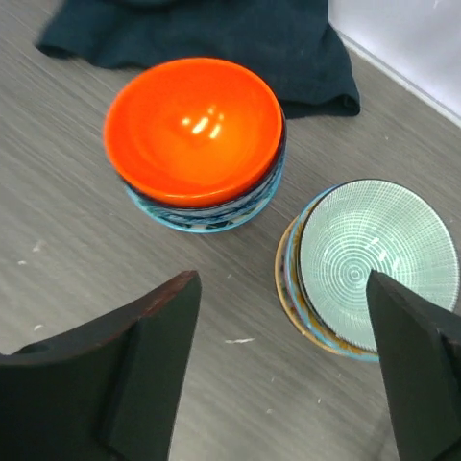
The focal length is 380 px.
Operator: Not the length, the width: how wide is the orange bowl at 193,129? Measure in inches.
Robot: 4.4 in.
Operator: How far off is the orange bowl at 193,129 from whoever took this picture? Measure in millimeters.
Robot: 264 mm.
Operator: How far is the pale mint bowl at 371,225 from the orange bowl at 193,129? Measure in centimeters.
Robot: 14.7 cm.
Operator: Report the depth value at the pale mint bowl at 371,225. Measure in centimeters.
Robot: 28.6 cm.
